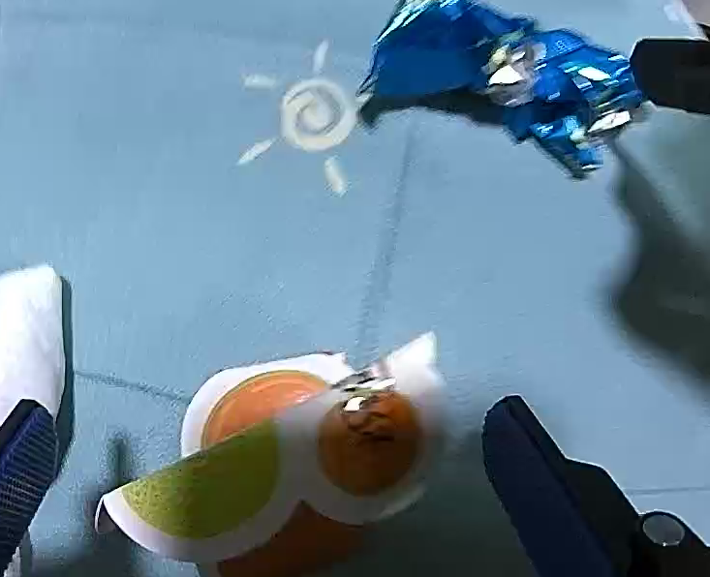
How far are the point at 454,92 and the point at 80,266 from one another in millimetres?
126

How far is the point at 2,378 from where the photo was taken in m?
0.130

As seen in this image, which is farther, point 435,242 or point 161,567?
point 435,242

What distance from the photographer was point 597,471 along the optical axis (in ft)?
0.288

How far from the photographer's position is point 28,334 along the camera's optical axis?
139 millimetres

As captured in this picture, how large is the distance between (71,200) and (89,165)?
0.013 m

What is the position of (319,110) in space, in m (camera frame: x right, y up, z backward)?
(-0.010, 0.054, -0.176)

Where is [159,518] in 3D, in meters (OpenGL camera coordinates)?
(-0.039, -0.049, -0.114)

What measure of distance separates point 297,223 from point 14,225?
0.291ft

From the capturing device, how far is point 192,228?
16.5 cm

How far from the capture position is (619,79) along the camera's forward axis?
158 millimetres

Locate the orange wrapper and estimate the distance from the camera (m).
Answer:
[299,466], 0.116 m

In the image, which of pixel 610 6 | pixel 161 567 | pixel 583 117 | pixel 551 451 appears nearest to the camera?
pixel 551 451

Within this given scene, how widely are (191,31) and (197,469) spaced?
5.58 inches

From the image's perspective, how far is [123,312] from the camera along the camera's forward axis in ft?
0.520

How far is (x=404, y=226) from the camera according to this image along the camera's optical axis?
169 mm

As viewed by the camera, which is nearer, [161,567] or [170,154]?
[161,567]

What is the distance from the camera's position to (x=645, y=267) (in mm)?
170
